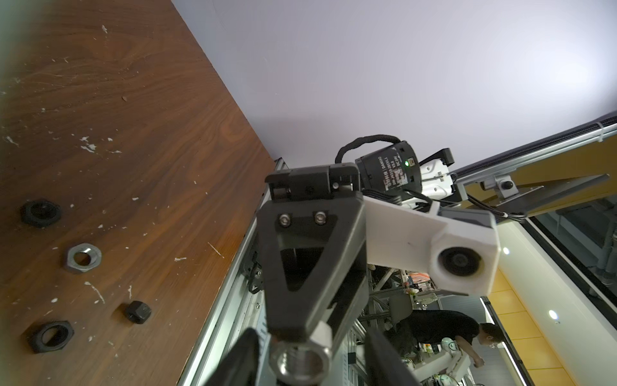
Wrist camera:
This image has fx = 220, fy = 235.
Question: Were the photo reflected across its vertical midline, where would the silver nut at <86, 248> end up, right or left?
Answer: Right.

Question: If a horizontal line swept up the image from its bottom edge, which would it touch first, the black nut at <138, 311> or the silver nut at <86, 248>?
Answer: The black nut.

